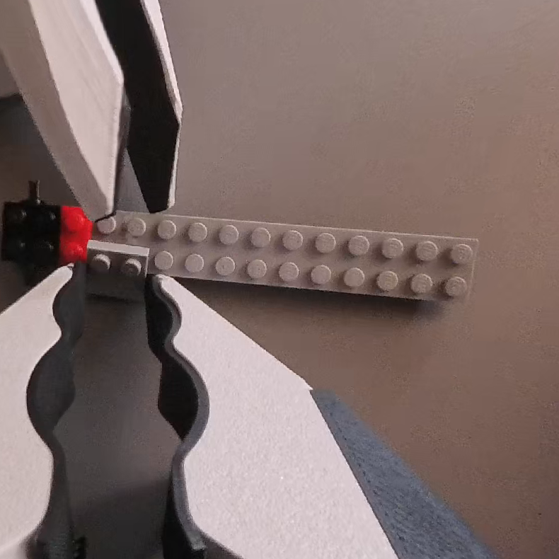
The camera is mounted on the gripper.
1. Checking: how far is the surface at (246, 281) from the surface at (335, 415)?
Approx. 2.6 in.
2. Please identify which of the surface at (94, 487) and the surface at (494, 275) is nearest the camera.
The surface at (94, 487).
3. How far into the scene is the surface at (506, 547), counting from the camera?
Approx. 5.8 in.
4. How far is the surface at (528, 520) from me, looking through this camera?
Approx. 6.0 in.
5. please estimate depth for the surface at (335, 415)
Approx. 3.7 in.
